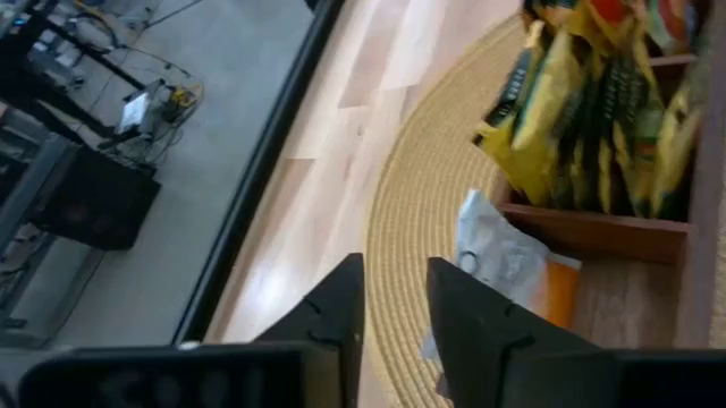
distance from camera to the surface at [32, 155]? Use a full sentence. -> The estimated depth of the surface at [32, 155] from the camera is 2.15 metres.
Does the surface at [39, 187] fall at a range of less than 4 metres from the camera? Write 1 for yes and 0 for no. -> 1
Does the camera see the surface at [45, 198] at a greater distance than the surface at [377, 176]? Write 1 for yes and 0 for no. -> 1
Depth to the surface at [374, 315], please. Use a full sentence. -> The photo places the surface at [374, 315] at a depth of 0.24 metres.
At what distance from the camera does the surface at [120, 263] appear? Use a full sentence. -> Along the camera's viewing axis, the surface at [120, 263] is 2.19 metres out.
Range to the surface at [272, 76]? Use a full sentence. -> From where the picture was taken, the surface at [272, 76] is about 2.25 metres away.
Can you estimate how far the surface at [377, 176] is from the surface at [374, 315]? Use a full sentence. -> The surface at [374, 315] and the surface at [377, 176] are 0.11 metres apart.
